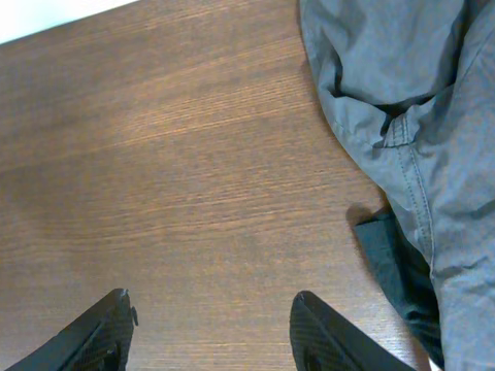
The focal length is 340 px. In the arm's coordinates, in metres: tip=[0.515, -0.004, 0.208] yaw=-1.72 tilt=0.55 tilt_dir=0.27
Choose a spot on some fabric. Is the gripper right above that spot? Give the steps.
Fabric: at (427, 66)
Where the gripper would land: (268, 239)
Offset right in the image ≈ 0.120 m
Offset up in the image ≈ 0.132 m
Image right, in the arm's axes = (cos(yaw), sin(yaw)) = (cos(-1.72), sin(-1.72)) = (-0.149, -0.989)
Image up, in the arm's axes = (-sin(yaw), cos(yaw)) = (0.989, -0.149)
Move = offset right × image right + offset up × image up = 0.120 × (-0.149, -0.989) + 0.132 × (0.989, -0.149) = (0.113, -0.138) m
Goal = tip + move = (0.515, -0.004) + (0.113, -0.138) = (0.628, -0.142) m
Length of the move = √(0.113² + (-0.138)²) = 0.178 m
Lined up (within 0.02 m)? 0.178 ≥ 0.02, so no
